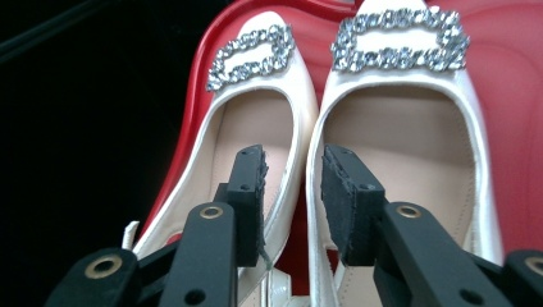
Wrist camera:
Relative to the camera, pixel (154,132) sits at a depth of 0.726 metres.
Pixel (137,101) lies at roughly 0.652 metres from the camera.
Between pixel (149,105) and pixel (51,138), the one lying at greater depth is pixel (149,105).
